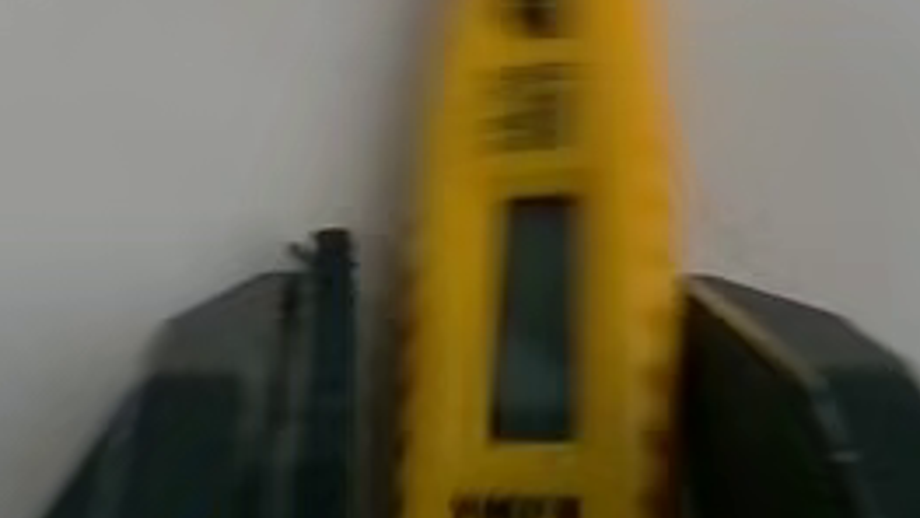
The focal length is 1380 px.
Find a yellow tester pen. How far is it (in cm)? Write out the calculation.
Position in the image: (533, 474)
Opposite edges: (396, 337), (679, 342)
Size in pixels = sqrt((679 - 396)**2 + (342 - 337)**2) = 283 px
Real size ~ 1.9 cm
Distance = focal length * real size / size in pixels = 1380 * 1.9 / 283 = 9.3 cm
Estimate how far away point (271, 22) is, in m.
0.101
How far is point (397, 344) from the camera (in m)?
0.097
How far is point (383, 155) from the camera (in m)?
0.098
